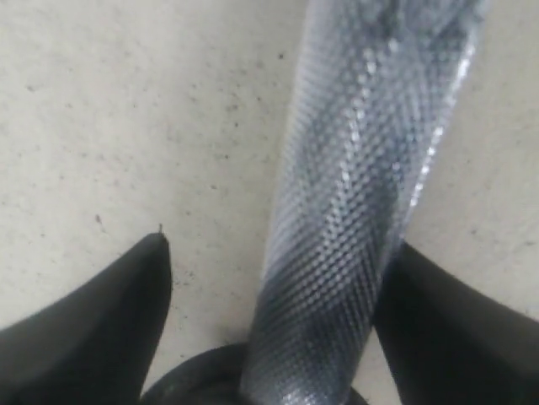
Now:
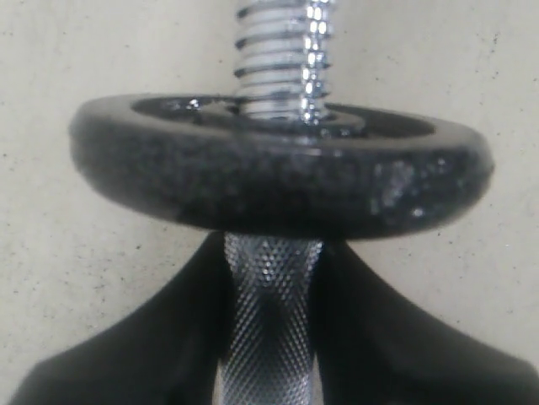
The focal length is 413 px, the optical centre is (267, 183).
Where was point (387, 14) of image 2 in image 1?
out of view
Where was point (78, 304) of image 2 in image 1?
[207, 128]
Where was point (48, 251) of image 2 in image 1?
[172, 56]
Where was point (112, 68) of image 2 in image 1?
out of view
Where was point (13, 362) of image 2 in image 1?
[136, 189]
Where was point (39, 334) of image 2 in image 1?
[163, 160]
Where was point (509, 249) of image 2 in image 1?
out of view
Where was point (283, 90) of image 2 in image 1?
out of view
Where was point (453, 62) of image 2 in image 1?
out of view
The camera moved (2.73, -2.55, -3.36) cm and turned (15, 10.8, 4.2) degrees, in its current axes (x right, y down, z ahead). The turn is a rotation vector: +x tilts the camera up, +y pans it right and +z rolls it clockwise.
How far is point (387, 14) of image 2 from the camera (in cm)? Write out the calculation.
Match in image 1: out of view, so can't triangulate
Estimated depth ~ 14.9 cm
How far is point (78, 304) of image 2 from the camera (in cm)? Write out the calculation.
Match in image 1: (207, 128)
Lens distortion: small
With the camera's turn undone = (207, 128) rotated by (-15, -10.8, -4.2) degrees = (124, 245)
Shift in y = 245 - 304 = -59 px
Pixels from centre = 245 - 183 = 62 px
Depth = (focal length * move down - pixels from centre * move ahead) / shift = (413 * (-2.55) - 62 * (-3.36)) / (-59) = (-1053.15 - (-208.32)) / (-59) = -844.83 / (-59) = 14.3 cm
